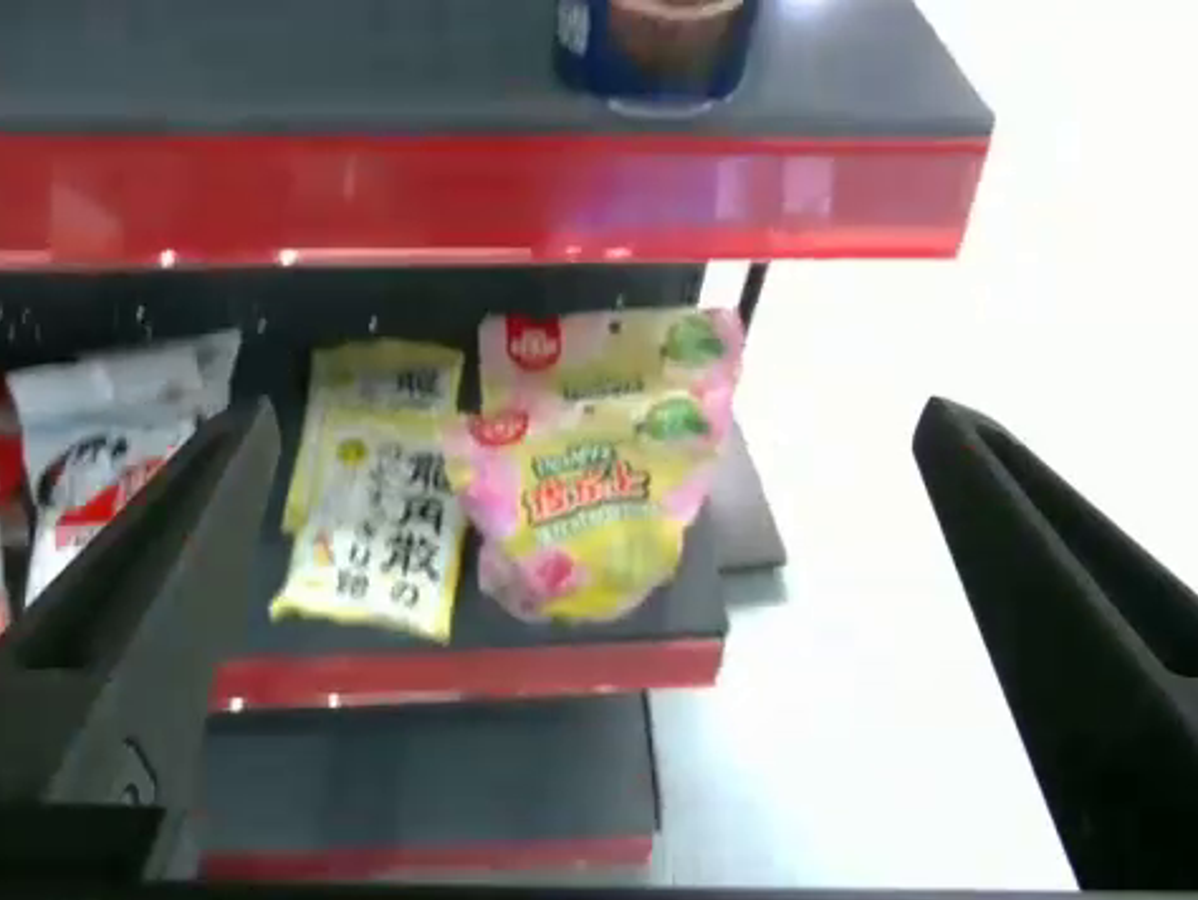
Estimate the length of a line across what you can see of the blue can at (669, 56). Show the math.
True span ≈ 5.8 cm
Edge pixels: (557, 56), (746, 56)
Apparent span = 746 - 557 = 189 px
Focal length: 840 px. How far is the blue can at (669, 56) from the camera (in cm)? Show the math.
Depth = focal length * true span / apparent span = 840 * 5.8 / 189 = 25.8 cm
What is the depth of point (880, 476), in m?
1.458
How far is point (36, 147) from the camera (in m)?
0.250
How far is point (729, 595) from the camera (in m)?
1.310
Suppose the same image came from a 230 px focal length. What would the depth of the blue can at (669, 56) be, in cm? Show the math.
Depth = focal length * true span / apparent span = 230 * 5.8 / 189 = 7.1 cm
